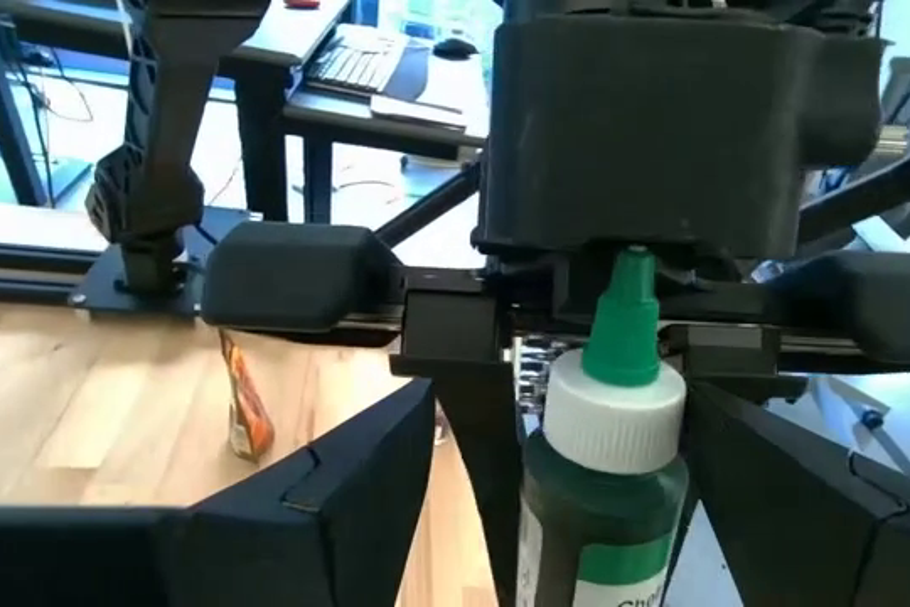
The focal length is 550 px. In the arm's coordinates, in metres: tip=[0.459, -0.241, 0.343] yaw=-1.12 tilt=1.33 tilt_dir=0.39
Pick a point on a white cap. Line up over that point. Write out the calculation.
White cap: pixel (614, 415)
Where the gripper would land: (557, 404)
Error right in the image ~ 0.008 m
Error up in the image ~ -0.008 m
Image right, in the arm's axes = (cos(yaw), sin(yaw)) = (cos(-1.12), sin(-1.12)) = (0.436, -0.900)
Image up, in the arm's axes = (-sin(yaw), cos(yaw)) = (0.900, 0.436)
Move = error right * image right + error up * image up = 0.008 * (0.436, -0.900) + (-0.008) * (0.900, 0.436) = (-0.004, -0.011) m
Goal = tip + move = (0.459, -0.241) + (-0.004, -0.011) = (0.455, -0.252) m
Length of the move = sqrt((-0.004)**2 + (-0.011)**2) = 0.012 m
Already lined up (within 0.02 m)? 0.012 < 0.02, so yes
